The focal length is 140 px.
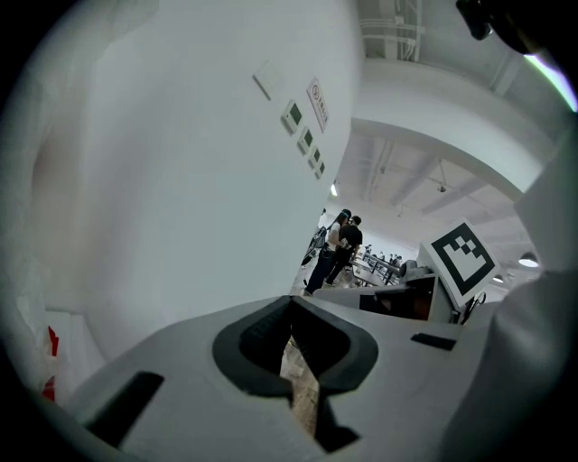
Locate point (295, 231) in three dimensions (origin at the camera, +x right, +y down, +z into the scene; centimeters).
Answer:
(4.6, 0.6, 75.3)

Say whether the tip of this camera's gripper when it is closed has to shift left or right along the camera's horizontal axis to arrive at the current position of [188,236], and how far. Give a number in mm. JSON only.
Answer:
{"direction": "left", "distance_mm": 223}

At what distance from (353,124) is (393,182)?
366.0cm

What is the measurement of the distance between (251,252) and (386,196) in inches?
216.92

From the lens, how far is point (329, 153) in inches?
30.25

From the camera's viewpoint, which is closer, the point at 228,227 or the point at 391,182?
the point at 228,227

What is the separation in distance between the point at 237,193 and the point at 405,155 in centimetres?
397.0

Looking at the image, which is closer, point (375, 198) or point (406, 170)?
point (406, 170)

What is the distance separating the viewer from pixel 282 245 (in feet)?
2.212

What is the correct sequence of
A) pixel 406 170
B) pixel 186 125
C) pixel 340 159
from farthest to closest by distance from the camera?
pixel 406 170 → pixel 340 159 → pixel 186 125

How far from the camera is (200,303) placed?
0.340 m

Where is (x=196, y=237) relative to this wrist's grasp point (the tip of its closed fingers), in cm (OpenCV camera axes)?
(-21.5, -3.6, 16.6)

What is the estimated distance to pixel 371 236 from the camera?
195.12 inches

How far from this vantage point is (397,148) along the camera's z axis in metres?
2.347

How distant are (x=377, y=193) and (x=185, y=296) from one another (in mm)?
5715

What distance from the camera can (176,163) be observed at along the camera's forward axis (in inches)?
7.39

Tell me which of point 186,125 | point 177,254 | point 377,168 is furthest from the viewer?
point 377,168

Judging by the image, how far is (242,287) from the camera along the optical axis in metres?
0.506

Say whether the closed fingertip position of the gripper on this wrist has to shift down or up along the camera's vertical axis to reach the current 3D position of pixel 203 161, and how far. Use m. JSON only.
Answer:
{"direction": "up", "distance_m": 0.192}

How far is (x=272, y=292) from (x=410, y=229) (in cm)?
621.3

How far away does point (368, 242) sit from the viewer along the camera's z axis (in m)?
4.989

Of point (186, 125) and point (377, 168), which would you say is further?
point (377, 168)

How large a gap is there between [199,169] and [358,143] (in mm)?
3836

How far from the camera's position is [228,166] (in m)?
0.282

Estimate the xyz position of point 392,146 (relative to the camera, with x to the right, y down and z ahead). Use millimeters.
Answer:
(2431, -1946, 2392)

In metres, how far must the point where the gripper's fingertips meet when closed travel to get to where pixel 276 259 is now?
0.583

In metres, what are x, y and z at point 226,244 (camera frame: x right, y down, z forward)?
(-0.172, 0.039, 0.363)
